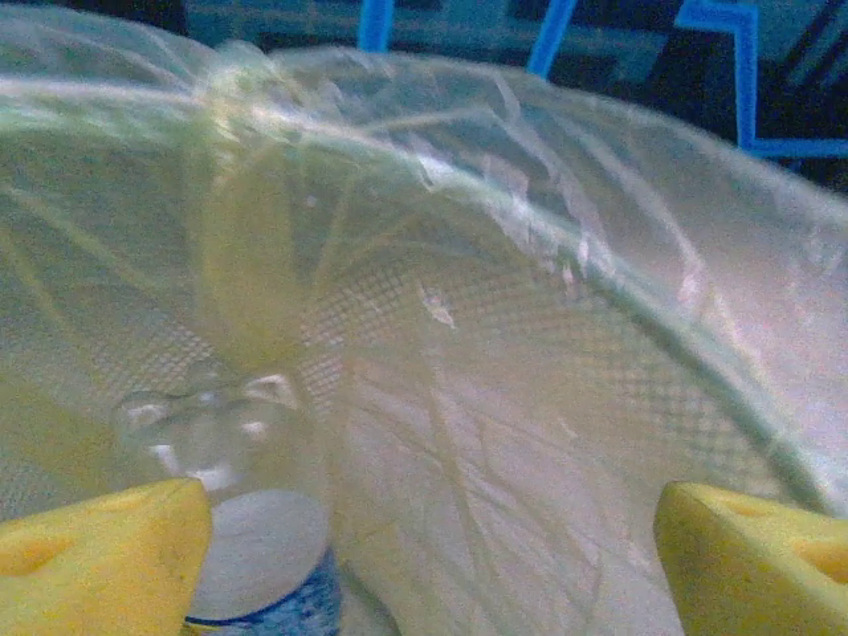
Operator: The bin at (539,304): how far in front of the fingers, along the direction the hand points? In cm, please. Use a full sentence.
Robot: The fingertips would draw level with the bin at (539,304) after a forward move of 3.5 cm.
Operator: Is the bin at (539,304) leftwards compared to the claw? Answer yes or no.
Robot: no
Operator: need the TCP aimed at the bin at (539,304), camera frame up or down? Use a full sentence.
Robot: To aim directly at the bin at (539,304), the end effector must shift, in its own camera frame, up.
